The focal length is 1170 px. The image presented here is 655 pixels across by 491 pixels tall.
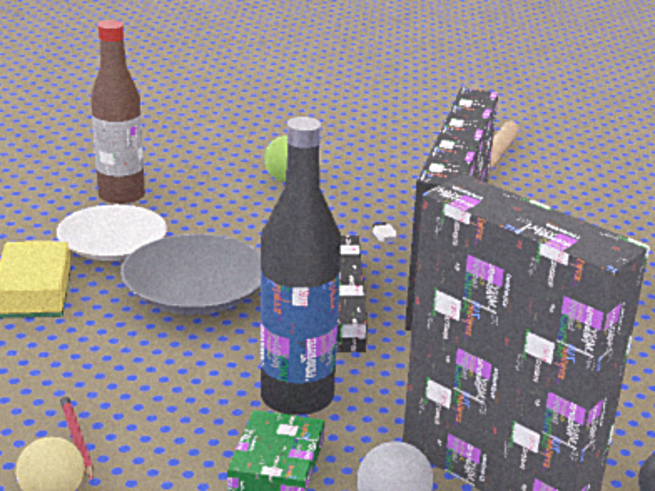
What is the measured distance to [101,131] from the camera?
1.522 metres

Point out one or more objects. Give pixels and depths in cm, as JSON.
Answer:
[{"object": "bottle", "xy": [299, 284], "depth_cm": 110.8}, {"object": "sponge", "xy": [32, 279], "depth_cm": 132.3}, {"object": "ball", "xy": [395, 480], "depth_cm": 101.4}, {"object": "bowl", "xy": [111, 231], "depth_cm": 149.4}]

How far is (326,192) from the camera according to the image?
161.9cm

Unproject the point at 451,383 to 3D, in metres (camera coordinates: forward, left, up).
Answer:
(1.061, -0.113, -0.126)

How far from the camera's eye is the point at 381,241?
149.9 centimetres

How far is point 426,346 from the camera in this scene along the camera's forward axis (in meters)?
1.066

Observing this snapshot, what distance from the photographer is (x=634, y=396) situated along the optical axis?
122.4cm

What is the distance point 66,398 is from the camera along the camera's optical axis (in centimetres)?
118.3

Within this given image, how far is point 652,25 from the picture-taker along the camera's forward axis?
233.4 cm

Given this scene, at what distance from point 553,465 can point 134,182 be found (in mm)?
761

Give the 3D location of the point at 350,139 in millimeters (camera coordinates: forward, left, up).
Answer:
(1778, -35, 160)

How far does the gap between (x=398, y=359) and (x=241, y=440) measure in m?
0.237

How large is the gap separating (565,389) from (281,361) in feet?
1.004

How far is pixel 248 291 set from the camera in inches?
53.55
